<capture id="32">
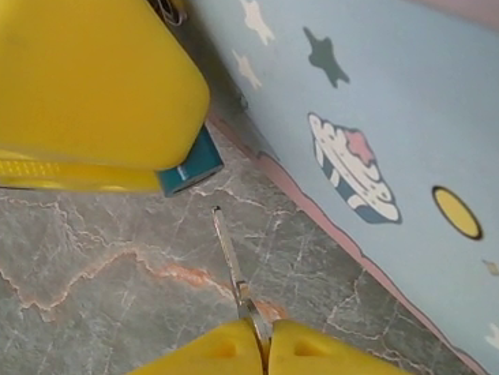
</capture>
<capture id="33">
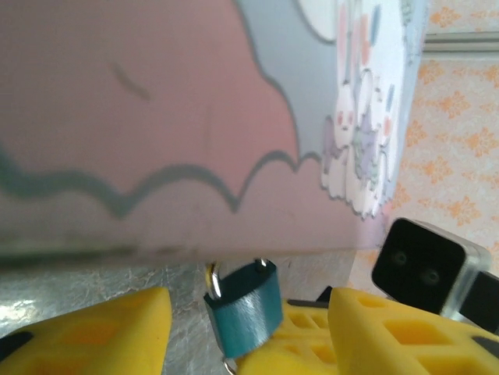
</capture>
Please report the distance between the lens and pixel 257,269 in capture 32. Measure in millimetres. 168 millimetres
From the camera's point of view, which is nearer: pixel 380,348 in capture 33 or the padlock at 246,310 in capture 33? pixel 380,348 in capture 33
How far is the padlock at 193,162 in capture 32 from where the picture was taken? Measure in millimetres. 91 millimetres
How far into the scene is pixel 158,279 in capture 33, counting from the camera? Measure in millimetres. 144 millimetres
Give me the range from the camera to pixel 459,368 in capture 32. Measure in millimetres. 128 millimetres
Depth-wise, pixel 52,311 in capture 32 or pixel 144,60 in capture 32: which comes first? pixel 144,60 in capture 32
